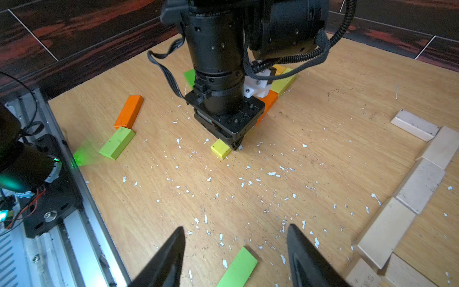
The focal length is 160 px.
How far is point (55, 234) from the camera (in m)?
0.242
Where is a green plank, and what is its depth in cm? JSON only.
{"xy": [188, 76], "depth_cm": 40.8}
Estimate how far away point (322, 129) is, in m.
0.311
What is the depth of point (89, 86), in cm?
43.4
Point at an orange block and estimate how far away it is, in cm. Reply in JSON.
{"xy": [129, 112], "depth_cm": 35.3}
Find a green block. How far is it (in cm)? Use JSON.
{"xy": [110, 151], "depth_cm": 30.1}
